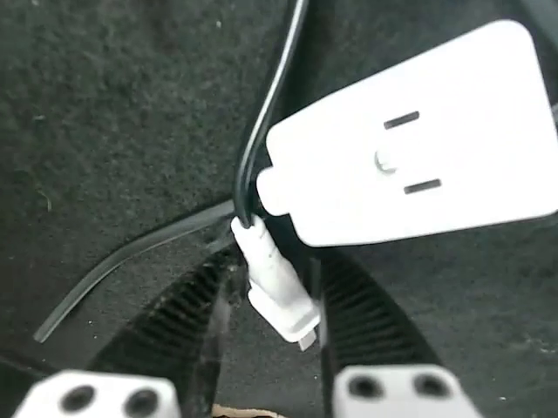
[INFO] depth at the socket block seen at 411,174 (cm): 7.2
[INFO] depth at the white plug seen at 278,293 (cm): 11.5
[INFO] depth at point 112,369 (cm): 8.1
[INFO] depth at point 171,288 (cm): 10.6
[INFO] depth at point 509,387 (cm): 16.7
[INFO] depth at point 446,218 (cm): 7.2
